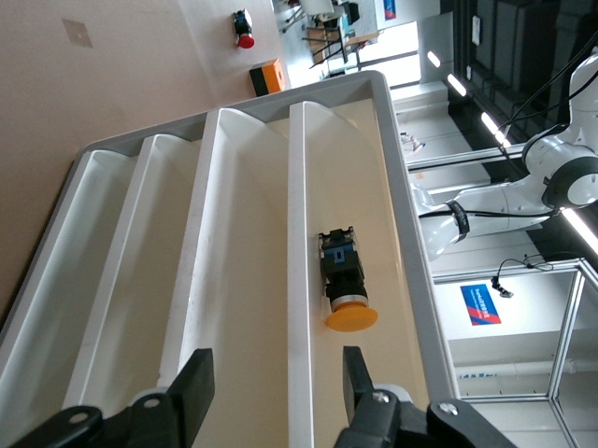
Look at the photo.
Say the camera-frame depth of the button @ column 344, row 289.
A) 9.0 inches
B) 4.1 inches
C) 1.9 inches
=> A
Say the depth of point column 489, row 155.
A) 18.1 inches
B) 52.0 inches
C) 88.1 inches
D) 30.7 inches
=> B
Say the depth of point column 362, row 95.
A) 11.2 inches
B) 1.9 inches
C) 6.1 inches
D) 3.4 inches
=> A
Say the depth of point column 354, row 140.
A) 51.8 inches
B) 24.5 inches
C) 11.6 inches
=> C
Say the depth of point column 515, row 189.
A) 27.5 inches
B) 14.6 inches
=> A
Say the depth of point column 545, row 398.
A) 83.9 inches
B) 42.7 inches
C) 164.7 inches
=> A
